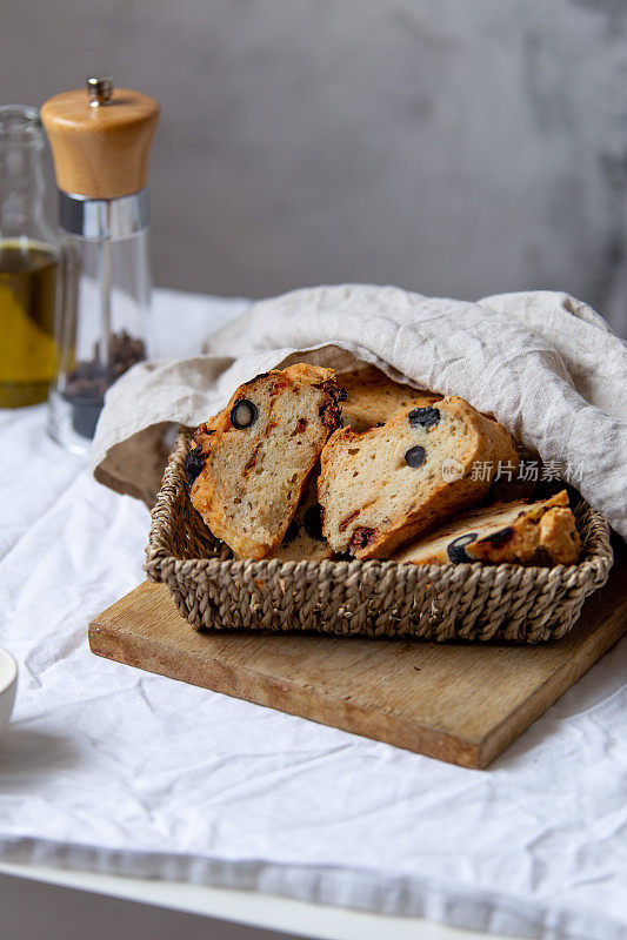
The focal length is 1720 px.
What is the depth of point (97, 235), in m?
1.037
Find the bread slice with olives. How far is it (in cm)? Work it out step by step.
Location: (407, 475)
Endpoints: (325, 519), (501, 425)
Apparent size = sqrt((501 - 325)**2 + (519 - 425)**2) = 200 px
True size ~ 10.0 cm
Distance from the camera = focal length * true size / apparent size = 1720 * 10.0 / 200 = 86.0 cm
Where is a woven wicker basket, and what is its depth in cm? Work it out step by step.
Location: (364, 583)
Endpoints: (148, 565), (600, 586)
Apparent size = sqrt((600 - 148)**2 + (586 - 565)**2) = 452 px
True size ~ 21.8 cm
Distance from the camera = focal length * true size / apparent size = 1720 * 21.8 / 452 = 83.0 cm
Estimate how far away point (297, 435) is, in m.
0.889
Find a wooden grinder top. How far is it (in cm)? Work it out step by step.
Location: (100, 139)
Endpoints: (94, 79), (107, 197)
Apparent size = sqrt((107 - 94)**2 + (197 - 79)**2) = 119 px
True size ~ 7.0 cm
Distance from the camera = focal length * true size / apparent size = 1720 * 7.0 / 119 = 101.2 cm
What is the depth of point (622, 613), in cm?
87.9
